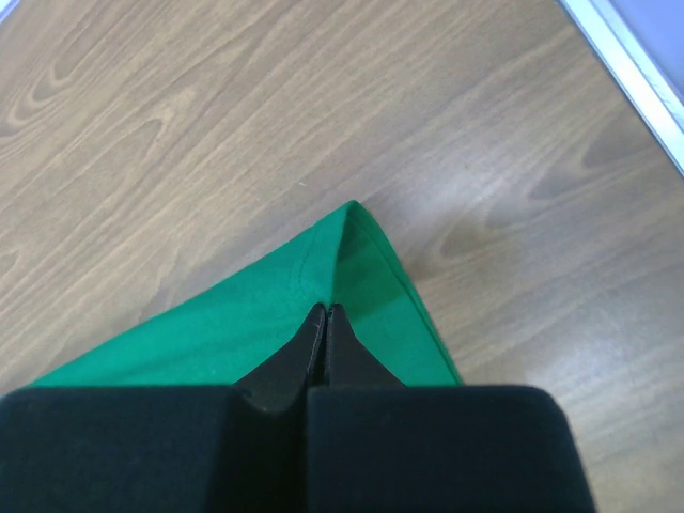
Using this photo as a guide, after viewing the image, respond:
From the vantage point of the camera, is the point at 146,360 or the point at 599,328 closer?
the point at 599,328

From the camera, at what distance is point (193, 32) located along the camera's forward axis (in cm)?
24.7

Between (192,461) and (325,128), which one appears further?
(325,128)

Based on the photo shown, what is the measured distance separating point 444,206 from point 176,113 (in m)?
0.169

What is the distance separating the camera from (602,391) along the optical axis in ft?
0.651

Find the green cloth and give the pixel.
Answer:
(267,310)

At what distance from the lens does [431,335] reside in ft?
0.717

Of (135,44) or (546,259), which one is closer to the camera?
(546,259)

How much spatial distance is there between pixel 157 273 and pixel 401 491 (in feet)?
0.868

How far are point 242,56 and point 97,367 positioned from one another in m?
0.216

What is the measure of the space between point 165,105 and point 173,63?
25mm

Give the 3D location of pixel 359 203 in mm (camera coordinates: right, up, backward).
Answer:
(8, 30, -225)

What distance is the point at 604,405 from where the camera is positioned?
198 millimetres

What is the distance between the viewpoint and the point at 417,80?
214mm

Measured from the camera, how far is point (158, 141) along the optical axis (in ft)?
0.846

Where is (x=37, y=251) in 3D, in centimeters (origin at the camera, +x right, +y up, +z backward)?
(-21.5, 0.5, -29.0)

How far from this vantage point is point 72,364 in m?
0.281

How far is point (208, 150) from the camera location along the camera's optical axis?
249mm
